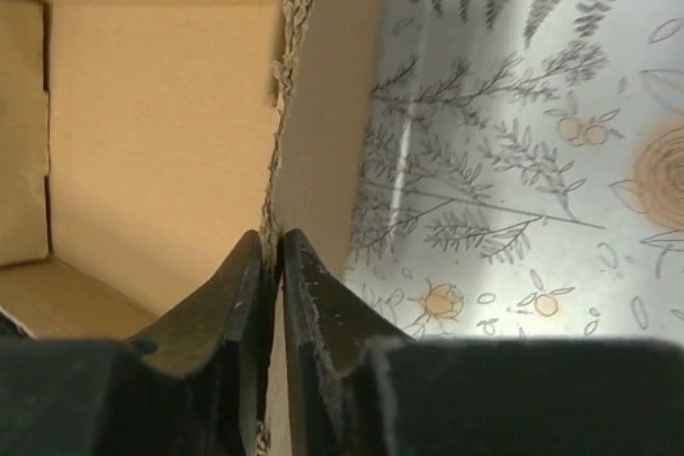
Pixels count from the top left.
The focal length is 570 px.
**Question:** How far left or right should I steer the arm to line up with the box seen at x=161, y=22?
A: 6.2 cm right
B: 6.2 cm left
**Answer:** B

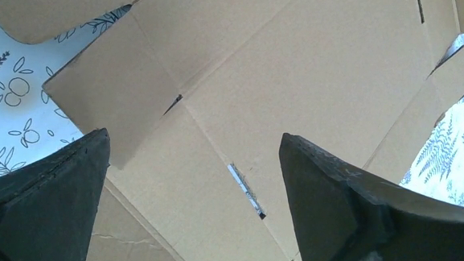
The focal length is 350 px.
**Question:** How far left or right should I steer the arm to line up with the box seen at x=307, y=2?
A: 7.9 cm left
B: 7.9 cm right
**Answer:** B

